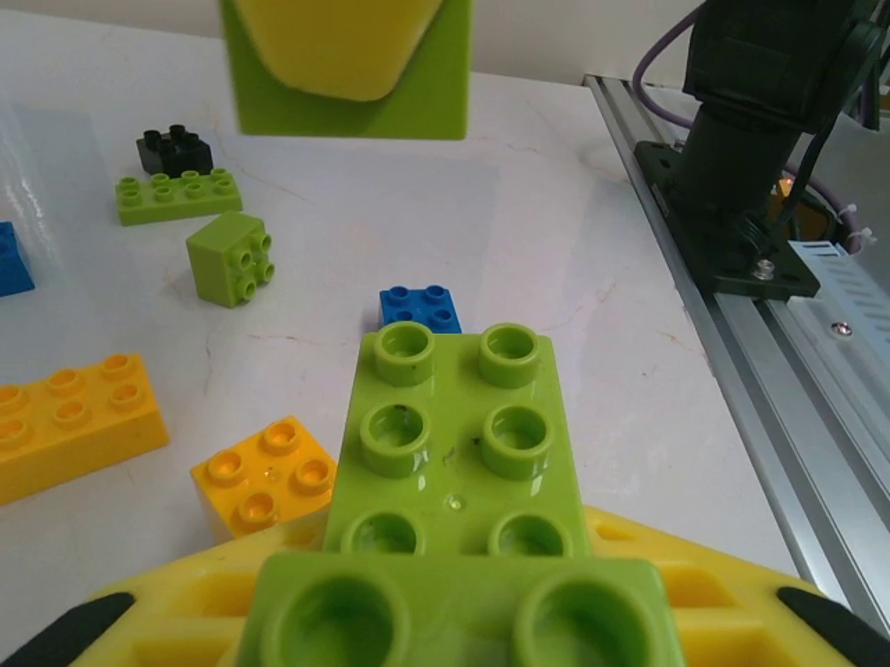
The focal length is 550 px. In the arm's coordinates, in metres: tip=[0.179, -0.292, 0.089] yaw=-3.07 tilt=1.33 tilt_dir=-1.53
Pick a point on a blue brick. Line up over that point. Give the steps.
Blue brick: at (427, 306)
Spot straight below the gripper: (454, 536)
Error right in the picture ≈ -0.005 m
Error up in the picture ≈ 0.142 m
Picture right, in the arm's axes = (cos(yaw), sin(yaw)) = (cos(-3.07), sin(-3.07)) = (-0.997, -0.072)
Picture up, in the arm's axes = (-sin(yaw), cos(yaw)) = (0.072, -0.997)
Move = error right · picture right + error up · picture up = -0.005 · (-0.997, -0.072) + 0.142 · (0.072, -0.997) = (0.015, -0.141) m
New position = tip + move = (0.179, -0.292) + (0.015, -0.141) = (0.194, -0.433) m
Length of the move = √(0.015² + (-0.141)²) = 0.142 m
Lined up to begin with (within 0.02 m)? 0.142 ≥ 0.02, so no
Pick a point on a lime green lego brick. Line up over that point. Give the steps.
Lime green lego brick: at (164, 198)
Spot straight below the gripper: (454, 536)
Error right in the picture ≈ -0.152 m
Error up in the picture ≈ 0.227 m
Picture right, in the arm's axes = (cos(yaw), sin(yaw)) = (cos(-3.07), sin(-3.07)) = (-0.997, -0.072)
Picture up, in the arm's axes = (-sin(yaw), cos(yaw)) = (0.072, -0.997)
Move = error right · picture right + error up · picture up = -0.152 · (-0.997, -0.072) + 0.227 · (0.072, -0.997) = (0.168, -0.215) m
New position = tip + move = (0.179, -0.292) + (0.168, -0.215) = (0.347, -0.507) m
Length of the move = √(0.168² + (-0.215)²) = 0.273 m
Lined up to begin with (within 0.02 m)? 0.273 ≥ 0.02, so no
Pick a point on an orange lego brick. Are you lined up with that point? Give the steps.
Orange lego brick: at (75, 423)
Spot straight below the gripper: (454, 536)
Error right in the picture ≈ -0.115 m
Error up in the picture ≈ 0.064 m
Picture right, in the arm's axes = (cos(yaw), sin(yaw)) = (cos(-3.07), sin(-3.07)) = (-0.997, -0.072)
Picture up, in the arm's axes = (-sin(yaw), cos(yaw)) = (0.072, -0.997)
Move = error right · picture right + error up · picture up = -0.115 · (-0.997, -0.072) + 0.064 · (0.072, -0.997) = (0.119, -0.056) m
New position = tip + move = (0.179, -0.292) + (0.119, -0.056) = (0.298, -0.348) m
Length of the move = √(0.119² + (-0.056)²) = 0.132 m
Lined up (within 0.02 m)? 0.132 ≥ 0.02, so no
